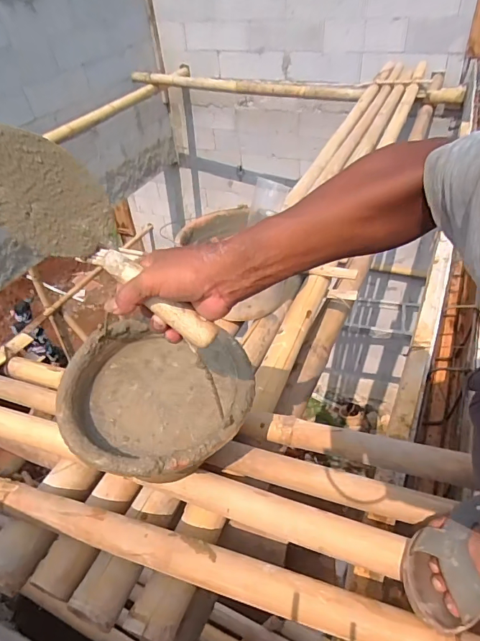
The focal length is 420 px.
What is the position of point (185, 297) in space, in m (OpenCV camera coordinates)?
(-0.047, -0.019, 0.371)

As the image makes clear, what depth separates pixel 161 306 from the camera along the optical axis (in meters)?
0.39

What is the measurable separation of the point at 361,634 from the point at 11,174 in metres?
0.62

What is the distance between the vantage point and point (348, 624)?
0.47 m

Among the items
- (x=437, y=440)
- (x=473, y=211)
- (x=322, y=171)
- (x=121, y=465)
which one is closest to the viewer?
(x=473, y=211)

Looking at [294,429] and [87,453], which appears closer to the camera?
[87,453]

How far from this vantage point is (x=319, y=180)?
178.9 centimetres

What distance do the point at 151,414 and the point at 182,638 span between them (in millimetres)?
398

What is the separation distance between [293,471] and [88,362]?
0.35m

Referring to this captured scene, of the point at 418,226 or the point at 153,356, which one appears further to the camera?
the point at 153,356

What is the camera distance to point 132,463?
19.11 inches

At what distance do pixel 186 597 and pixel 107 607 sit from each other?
0.11m

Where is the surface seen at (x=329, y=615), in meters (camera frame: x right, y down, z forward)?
(0.109, 0.358, 0.481)

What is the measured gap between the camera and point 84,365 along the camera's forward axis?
57.4 cm

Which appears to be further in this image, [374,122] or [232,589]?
[374,122]

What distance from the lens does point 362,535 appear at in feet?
1.77

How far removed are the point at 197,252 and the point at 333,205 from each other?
13.0 cm

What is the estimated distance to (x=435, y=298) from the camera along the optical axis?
1025 millimetres

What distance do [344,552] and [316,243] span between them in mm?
425

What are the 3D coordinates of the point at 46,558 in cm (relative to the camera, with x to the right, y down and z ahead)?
(-29.3, 36.1, 61.9)

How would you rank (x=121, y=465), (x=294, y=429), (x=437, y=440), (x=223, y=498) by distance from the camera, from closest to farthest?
(x=121, y=465) → (x=223, y=498) → (x=294, y=429) → (x=437, y=440)

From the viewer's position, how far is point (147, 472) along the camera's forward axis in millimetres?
480

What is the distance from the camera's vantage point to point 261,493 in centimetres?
61.2
